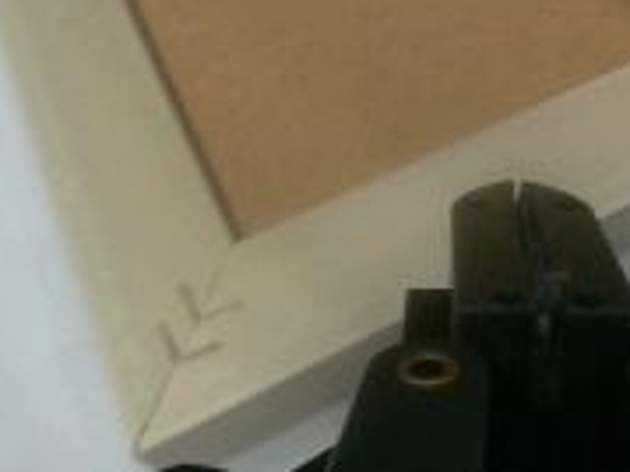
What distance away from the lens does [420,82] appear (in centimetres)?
14.3

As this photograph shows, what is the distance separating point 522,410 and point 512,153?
51 mm

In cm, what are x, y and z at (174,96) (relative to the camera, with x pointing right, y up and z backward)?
(-2.5, 2.6, -14.7)

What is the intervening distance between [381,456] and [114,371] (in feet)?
0.20

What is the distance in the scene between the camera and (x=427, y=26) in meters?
0.15

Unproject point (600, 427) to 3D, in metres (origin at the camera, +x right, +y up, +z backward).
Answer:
(0.029, -0.019, -0.074)

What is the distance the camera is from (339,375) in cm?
10.1

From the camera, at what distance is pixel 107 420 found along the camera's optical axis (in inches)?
4.92

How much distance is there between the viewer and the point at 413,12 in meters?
0.16

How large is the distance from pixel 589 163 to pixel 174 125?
2.78 inches

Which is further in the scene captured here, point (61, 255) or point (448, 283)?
point (61, 255)

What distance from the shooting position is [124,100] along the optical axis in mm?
144

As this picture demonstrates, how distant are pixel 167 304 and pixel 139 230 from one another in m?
0.02

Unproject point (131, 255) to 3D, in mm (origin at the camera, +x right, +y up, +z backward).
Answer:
(-26, -3, -117)

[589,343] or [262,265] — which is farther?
[262,265]

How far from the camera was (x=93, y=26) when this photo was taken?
161mm

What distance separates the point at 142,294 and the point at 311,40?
7.1 centimetres

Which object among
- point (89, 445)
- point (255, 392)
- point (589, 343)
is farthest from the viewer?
point (89, 445)

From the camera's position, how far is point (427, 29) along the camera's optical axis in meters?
0.15

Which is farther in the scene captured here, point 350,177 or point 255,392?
point 350,177

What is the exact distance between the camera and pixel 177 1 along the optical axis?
0.556 feet

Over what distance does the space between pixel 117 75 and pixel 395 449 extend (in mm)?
107

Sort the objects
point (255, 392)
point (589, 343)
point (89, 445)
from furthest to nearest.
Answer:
point (89, 445) → point (255, 392) → point (589, 343)
